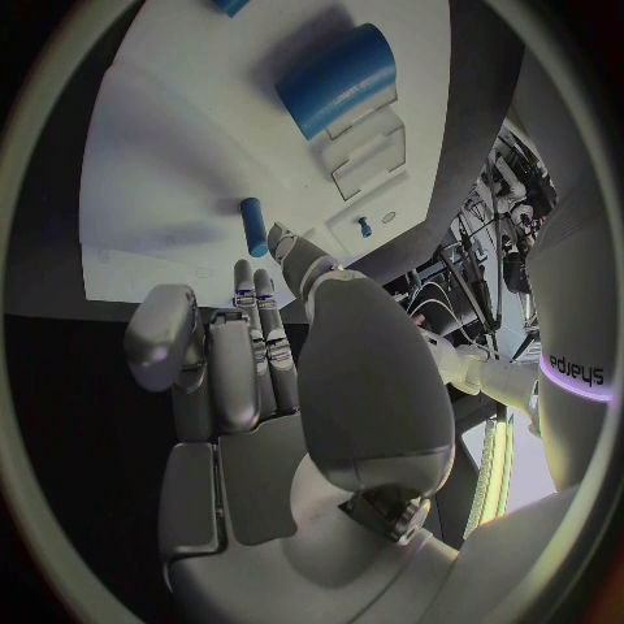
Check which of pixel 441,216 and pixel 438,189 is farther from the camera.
pixel 441,216
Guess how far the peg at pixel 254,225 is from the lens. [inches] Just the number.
4.8
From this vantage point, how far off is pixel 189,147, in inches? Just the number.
3.1
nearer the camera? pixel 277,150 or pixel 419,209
pixel 277,150
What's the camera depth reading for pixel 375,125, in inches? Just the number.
3.7
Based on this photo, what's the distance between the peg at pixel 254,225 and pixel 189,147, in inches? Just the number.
2.6
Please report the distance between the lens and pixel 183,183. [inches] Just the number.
3.8
